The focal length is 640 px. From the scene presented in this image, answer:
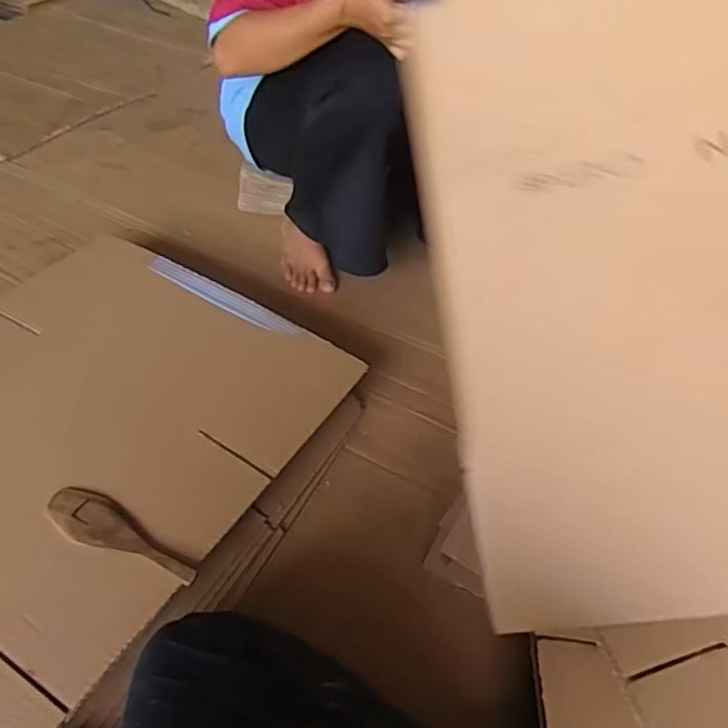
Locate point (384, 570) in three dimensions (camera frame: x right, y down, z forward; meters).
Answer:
(0.025, 0.251, 0.777)

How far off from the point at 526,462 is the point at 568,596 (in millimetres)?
83

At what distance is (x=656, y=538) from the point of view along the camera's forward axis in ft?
1.262

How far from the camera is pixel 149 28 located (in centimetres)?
179.7

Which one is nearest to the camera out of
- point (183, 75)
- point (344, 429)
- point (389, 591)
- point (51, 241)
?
point (389, 591)

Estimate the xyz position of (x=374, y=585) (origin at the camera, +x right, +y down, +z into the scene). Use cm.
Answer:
(1.3, 26.7, 76.9)

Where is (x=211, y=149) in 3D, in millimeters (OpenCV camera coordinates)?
(-343, -482, 1435)

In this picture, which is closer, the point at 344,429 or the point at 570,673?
the point at 570,673

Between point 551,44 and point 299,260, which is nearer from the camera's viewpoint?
point 551,44

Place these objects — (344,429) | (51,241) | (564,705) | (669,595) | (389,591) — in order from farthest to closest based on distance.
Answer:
(51,241) > (344,429) > (389,591) > (564,705) > (669,595)

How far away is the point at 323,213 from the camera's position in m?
1.057

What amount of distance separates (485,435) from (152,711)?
1.254 feet

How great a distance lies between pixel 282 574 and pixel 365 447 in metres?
0.218

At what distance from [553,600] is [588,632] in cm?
30.2

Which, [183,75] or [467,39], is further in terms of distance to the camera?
[183,75]

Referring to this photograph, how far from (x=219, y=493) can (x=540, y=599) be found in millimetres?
450

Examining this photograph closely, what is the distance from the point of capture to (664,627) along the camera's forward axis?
2.071ft

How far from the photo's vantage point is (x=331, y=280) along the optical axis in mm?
1123

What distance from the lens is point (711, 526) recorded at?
14.90 inches

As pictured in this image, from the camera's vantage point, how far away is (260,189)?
1197 mm

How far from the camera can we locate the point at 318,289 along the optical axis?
1.125 metres

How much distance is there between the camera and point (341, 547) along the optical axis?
2.574ft

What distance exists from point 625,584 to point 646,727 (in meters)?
0.300
